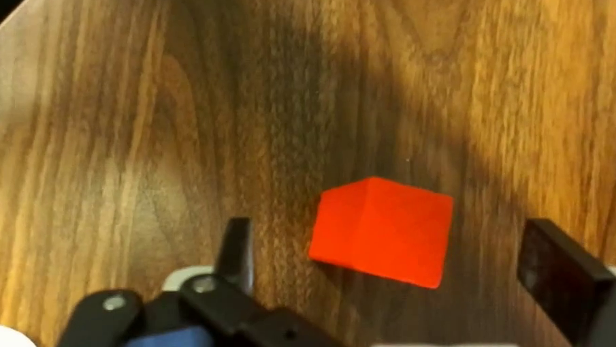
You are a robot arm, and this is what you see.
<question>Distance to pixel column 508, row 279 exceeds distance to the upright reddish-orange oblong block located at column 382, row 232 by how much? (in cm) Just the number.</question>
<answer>8</answer>
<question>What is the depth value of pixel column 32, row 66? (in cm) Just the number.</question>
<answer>19</answer>
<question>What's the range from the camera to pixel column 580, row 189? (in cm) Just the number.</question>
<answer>25</answer>
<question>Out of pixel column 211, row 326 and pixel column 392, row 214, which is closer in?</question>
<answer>pixel column 211, row 326</answer>
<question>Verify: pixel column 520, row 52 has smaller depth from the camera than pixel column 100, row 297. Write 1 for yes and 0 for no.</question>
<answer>0</answer>
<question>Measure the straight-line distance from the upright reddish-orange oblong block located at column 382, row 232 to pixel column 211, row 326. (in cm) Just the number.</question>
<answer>7</answer>
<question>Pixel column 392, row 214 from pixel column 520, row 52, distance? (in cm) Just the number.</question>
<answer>14</answer>
